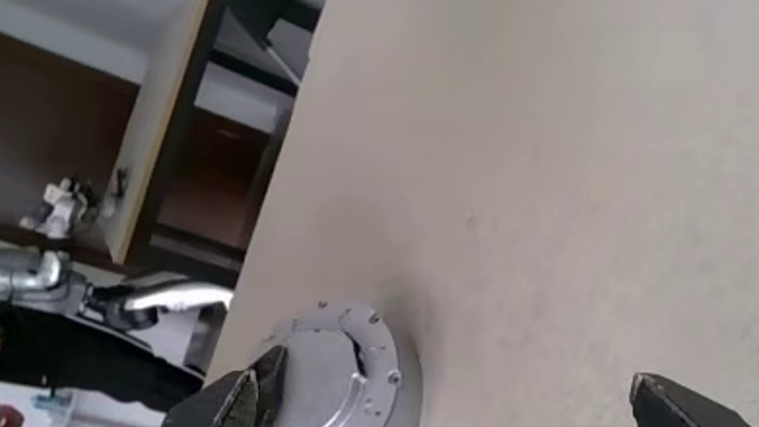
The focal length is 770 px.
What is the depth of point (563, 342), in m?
0.28
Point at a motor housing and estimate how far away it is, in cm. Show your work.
Position in the image: (332, 398)
Endpoints: (283, 393), (420, 407)
Apparent span = √((420 - 283)² + (407 - 393)²) = 138 px
Physical span ≈ 6.8 cm
Depth = focal length · physical span / apparent span = 770 · 6.8 / 138 = 37.9 cm
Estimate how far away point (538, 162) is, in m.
0.33
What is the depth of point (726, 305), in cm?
21.9
